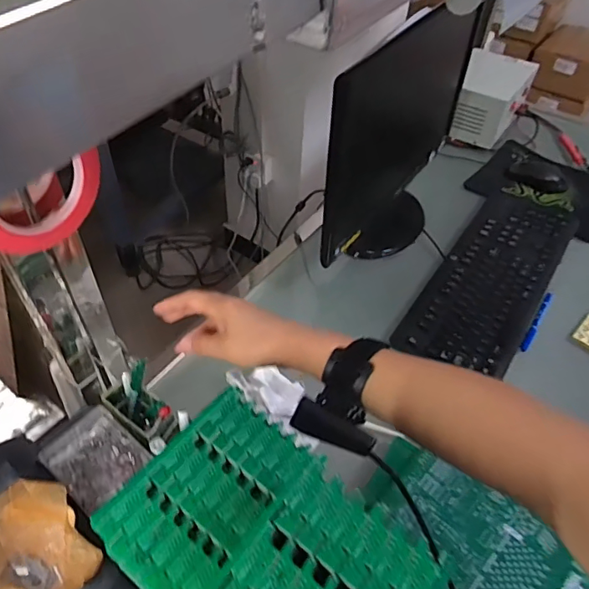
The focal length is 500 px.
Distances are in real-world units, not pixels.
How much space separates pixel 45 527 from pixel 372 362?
315 mm

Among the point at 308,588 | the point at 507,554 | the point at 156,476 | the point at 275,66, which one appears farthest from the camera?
the point at 275,66

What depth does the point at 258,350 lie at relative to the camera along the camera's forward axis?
44.4 centimetres

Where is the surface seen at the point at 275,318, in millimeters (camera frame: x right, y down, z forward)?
(-17, 21, 439)

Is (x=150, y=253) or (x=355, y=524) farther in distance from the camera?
(x=150, y=253)

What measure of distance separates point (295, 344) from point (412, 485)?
296 mm

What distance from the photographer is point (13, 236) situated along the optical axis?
381mm

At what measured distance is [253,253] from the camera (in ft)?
6.035

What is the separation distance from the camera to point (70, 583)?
407mm

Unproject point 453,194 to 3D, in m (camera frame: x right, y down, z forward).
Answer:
(0.319, -0.204, 1.054)

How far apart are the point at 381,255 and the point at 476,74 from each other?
521 mm

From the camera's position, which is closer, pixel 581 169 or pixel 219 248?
pixel 581 169

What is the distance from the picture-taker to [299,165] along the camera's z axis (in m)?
1.521

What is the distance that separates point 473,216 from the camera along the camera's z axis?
96.9cm

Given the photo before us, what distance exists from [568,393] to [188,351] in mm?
573

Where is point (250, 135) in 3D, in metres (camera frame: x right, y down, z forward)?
(-0.136, -0.483, 1.519)

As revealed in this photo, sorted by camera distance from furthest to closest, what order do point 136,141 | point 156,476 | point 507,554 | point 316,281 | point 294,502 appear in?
point 136,141, point 316,281, point 507,554, point 156,476, point 294,502

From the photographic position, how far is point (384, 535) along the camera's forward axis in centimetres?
26.0

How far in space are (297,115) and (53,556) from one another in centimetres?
127.5

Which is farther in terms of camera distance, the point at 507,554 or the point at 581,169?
the point at 581,169

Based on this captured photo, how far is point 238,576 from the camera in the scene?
24.0cm

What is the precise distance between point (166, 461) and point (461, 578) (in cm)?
39.8

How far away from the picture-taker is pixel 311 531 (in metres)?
0.257
